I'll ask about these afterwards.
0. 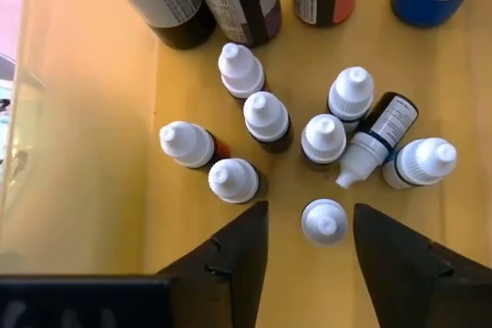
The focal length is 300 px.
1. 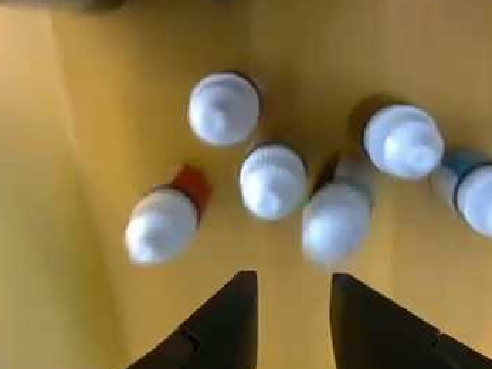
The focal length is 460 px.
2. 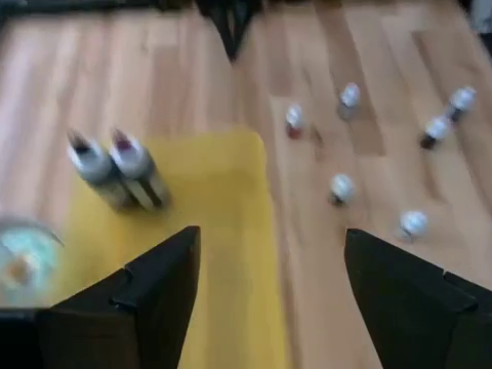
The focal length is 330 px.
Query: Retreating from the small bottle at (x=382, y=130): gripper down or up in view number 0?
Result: Down
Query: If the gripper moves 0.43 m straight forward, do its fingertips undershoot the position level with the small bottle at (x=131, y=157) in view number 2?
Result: No
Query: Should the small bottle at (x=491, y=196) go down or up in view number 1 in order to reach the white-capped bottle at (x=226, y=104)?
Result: Up
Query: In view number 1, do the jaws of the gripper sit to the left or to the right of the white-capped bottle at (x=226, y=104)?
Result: Right
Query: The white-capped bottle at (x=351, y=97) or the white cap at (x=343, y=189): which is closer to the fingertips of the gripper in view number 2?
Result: The white cap
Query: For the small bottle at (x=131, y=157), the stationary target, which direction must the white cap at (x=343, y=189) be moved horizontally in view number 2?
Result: Left
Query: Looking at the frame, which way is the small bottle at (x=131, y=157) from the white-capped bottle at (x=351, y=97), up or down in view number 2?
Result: Down
